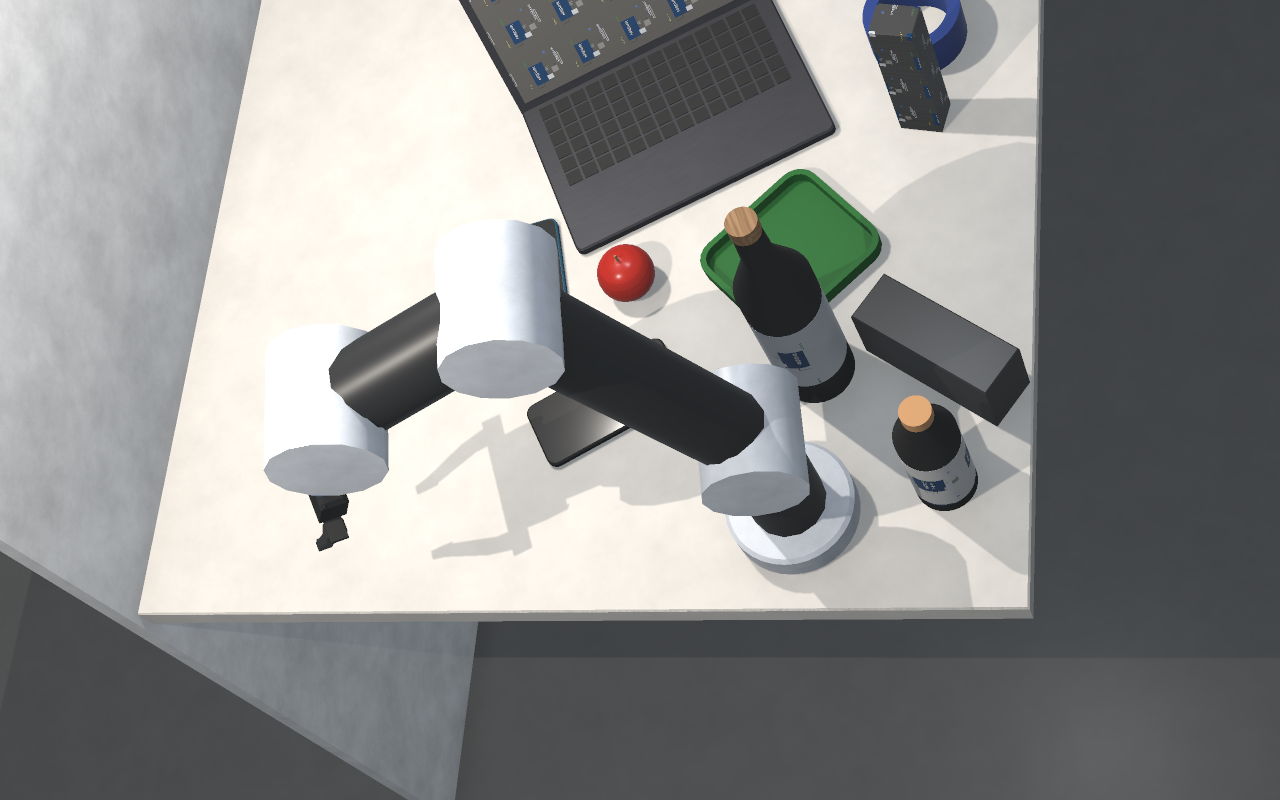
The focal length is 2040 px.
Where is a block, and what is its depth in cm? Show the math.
Position in the image: (941, 349)
Edge pixels: (862, 302), (1020, 394)
Span in pixels = √((1020 − 862)² + (394 − 302)²) = 183 px
Real span ≈ 17.2 cm
Depth = focal length × real span / span in pixels = 2040 × 17.2 / 183 = 191.7 cm
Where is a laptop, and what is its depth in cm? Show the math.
Position in the image: (649, 100)
Edge pixels: (527, 124), (775, 7)
Span in pixels = √((775 − 527)² + (124 − 7)²) = 274 px
Real span ≈ 29.9 cm
Depth = focal length × real span / span in pixels = 2040 × 29.9 / 274 = 222.6 cm
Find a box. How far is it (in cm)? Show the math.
Position in the image: (909, 66)
Edge pixels: (882, 75), (936, 59)
Span in pixels = √((936 − 882)² + (75 − 59)²) = 56 px
Real span ≈ 5.5 cm
Depth = focal length × real span / span in pixels = 2040 × 5.5 / 56 = 200.4 cm
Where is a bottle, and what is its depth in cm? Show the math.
Position in the image: (934, 454)
Edge pixels: (903, 465), (963, 439)
Span in pixels = √((963 − 903)² + (465 − 439)²) = 65 px
Real span ≈ 5.9 cm
Depth = focal length × real span / span in pixels = 2040 × 5.9 / 65 = 185.2 cm
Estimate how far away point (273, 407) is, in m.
1.596
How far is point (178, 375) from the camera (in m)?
2.251
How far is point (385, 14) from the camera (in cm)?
239.7
